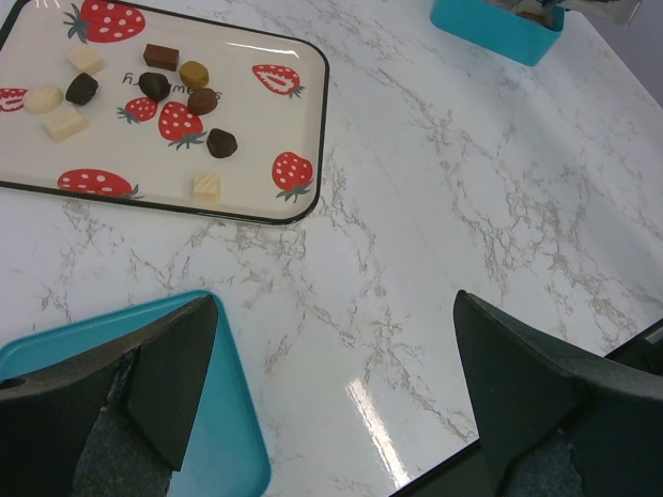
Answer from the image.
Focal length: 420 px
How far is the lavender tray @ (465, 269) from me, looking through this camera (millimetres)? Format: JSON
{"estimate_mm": null}
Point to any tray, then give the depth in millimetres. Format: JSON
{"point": [251, 128], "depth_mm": 477}
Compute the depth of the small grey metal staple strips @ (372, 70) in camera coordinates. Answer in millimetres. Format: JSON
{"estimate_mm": null}
